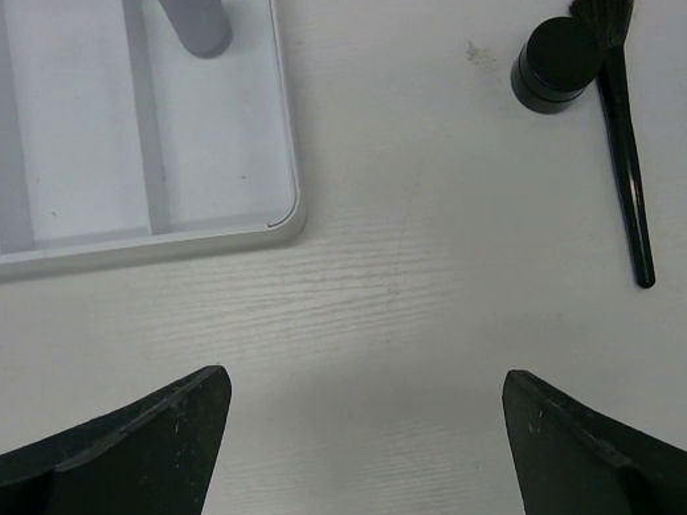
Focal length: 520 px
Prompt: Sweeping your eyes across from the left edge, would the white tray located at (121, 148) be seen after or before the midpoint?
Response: Before

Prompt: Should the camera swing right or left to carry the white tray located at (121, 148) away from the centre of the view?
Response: Right

